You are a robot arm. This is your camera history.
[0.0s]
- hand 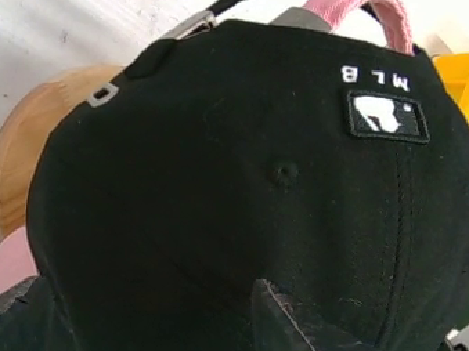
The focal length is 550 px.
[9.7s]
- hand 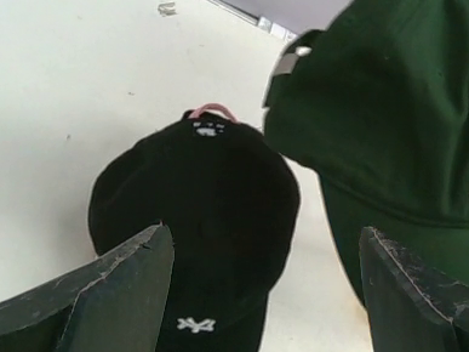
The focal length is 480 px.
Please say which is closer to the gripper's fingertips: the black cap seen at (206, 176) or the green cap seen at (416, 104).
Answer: green cap
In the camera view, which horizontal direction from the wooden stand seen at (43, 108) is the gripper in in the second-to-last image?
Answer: right
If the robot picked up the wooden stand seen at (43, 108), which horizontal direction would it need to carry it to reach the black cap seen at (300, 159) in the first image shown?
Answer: right
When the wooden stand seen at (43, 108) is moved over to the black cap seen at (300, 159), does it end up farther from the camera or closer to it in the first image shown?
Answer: closer
